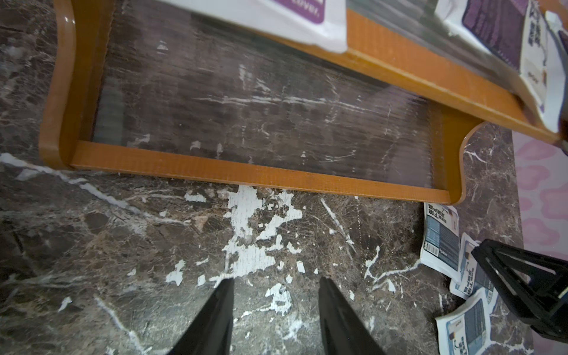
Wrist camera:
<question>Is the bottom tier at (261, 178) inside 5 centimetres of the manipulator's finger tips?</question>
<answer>no</answer>
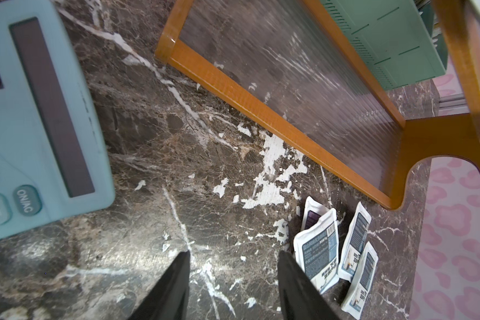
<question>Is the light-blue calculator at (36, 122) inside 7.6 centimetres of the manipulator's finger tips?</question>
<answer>no</answer>
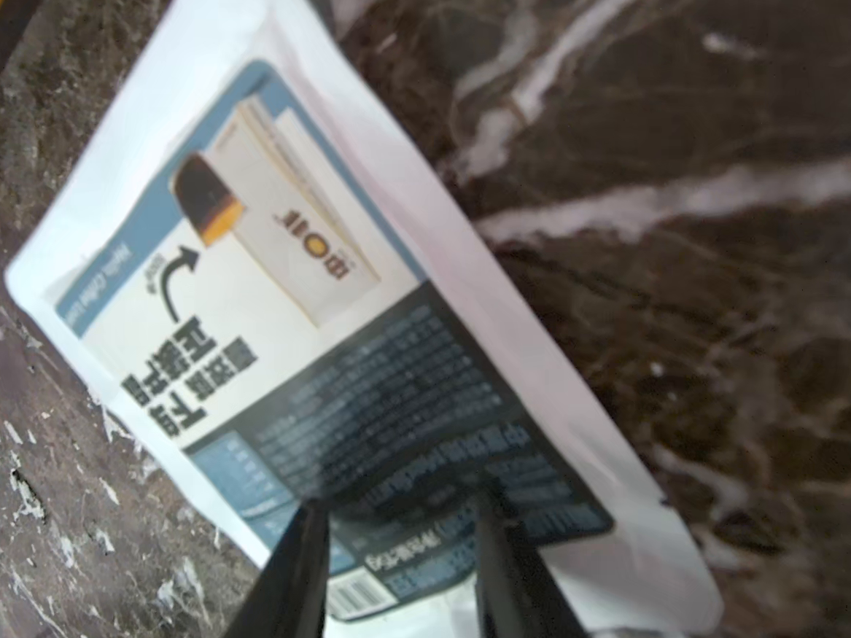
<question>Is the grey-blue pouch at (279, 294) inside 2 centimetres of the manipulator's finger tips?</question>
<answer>no</answer>
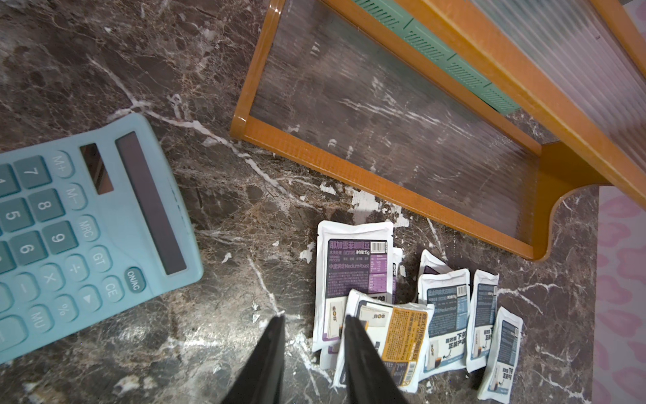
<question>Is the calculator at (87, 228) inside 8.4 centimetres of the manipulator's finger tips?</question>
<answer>no</answer>
